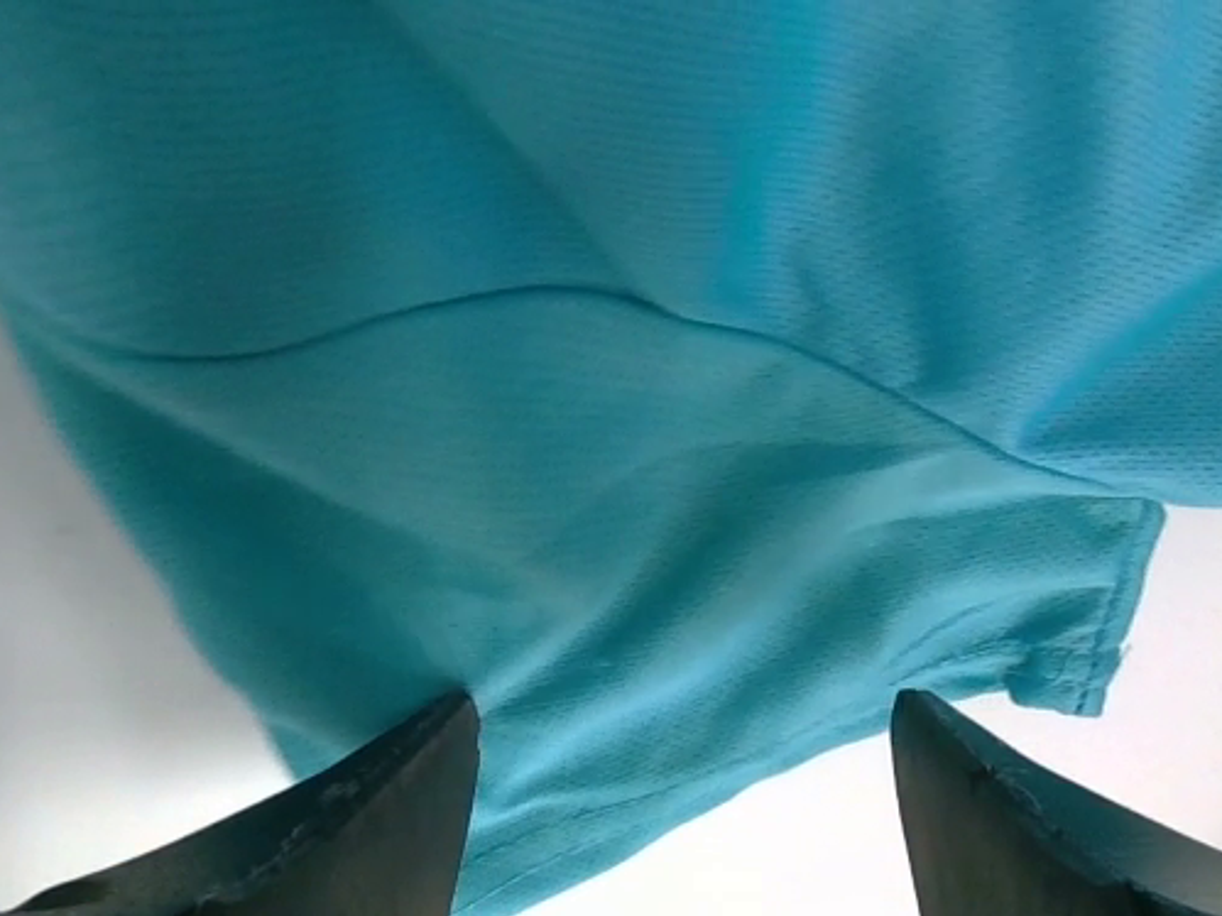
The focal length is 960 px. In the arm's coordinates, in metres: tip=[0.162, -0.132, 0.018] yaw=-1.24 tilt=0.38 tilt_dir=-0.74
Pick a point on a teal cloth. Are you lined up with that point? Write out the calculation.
Teal cloth: at (669, 378)
Going straight down, the gripper lands at: (666, 680)
Offset right in the picture ≈ 0.000 m
Offset up in the picture ≈ 0.054 m
Picture right, in the arm's axes = (cos(yaw), sin(yaw)) = (cos(-1.24), sin(-1.24)) = (0.325, -0.946)
Picture up, in the arm's axes = (-sin(yaw), cos(yaw)) = (0.946, 0.325)
Move = offset right × picture right + offset up × picture up = 0.000 × (0.325, -0.946) + 0.054 × (0.946, 0.325) = (0.051, 0.018) m
Target = tip + move = (0.162, -0.132) + (0.051, 0.018) = (0.213, -0.114) m
Length of the move = √(0.051² + 0.018²) = 0.054 m
Lined up (within 0.02 m)? 0.054 ≥ 0.02, so no
